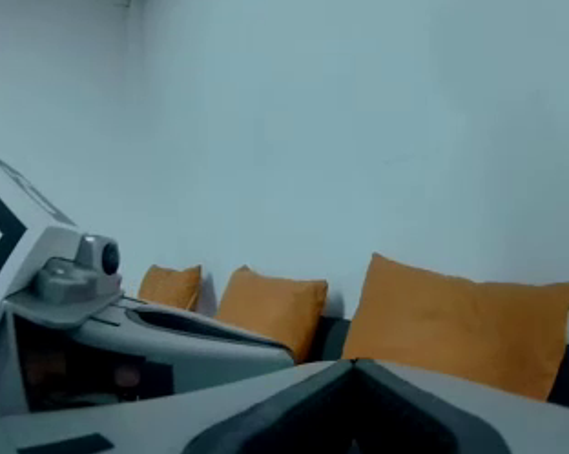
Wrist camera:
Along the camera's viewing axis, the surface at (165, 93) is 1.31 metres out.
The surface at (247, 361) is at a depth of 0.12 metres.
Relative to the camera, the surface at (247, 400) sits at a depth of 0.07 metres.
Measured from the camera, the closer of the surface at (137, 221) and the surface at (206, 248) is the surface at (206, 248).
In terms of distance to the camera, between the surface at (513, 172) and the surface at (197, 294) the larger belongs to the surface at (197, 294).
